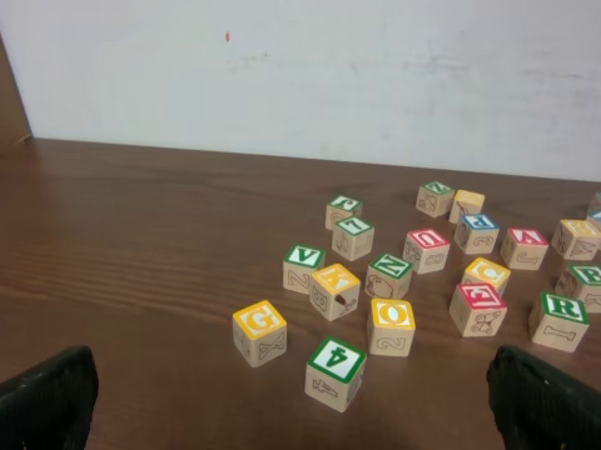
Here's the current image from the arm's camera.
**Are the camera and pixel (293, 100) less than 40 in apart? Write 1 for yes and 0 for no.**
1

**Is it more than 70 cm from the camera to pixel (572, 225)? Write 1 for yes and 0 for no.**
0

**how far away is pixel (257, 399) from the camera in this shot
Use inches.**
10.6 in.

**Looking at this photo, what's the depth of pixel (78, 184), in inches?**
20.8 in.

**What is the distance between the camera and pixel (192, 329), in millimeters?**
320 mm.

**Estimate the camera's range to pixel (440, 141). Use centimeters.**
58.7 cm.

